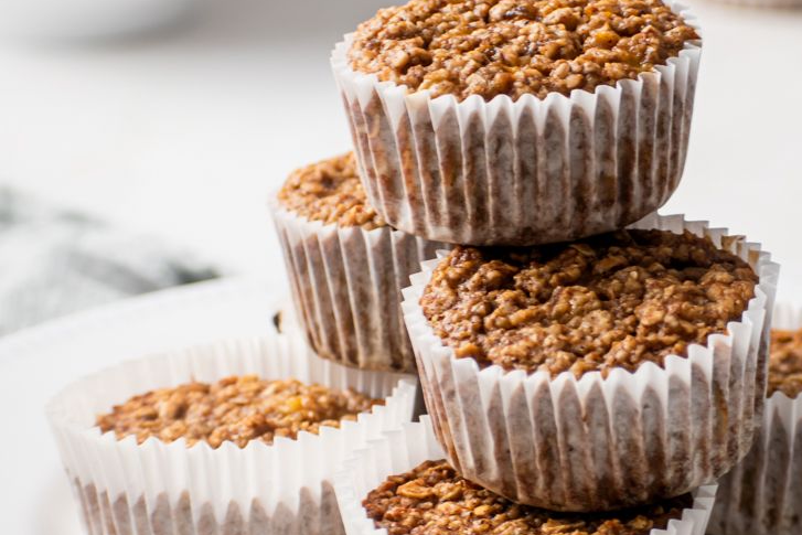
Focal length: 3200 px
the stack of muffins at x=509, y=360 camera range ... 24in
